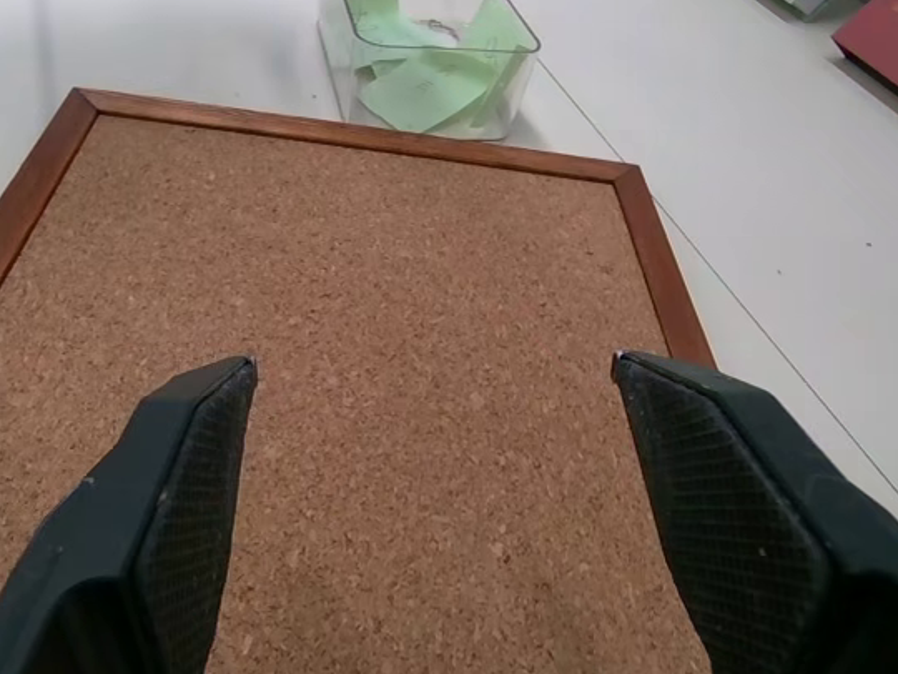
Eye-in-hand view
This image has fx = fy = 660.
Query: Exceeds 80 millimetres in width: the green note at pixel (x=436, y=84)? Return a boolean.
Result: False
Query: Please tell me how long the green note at pixel (x=436, y=84) is.
Result: 58 millimetres.
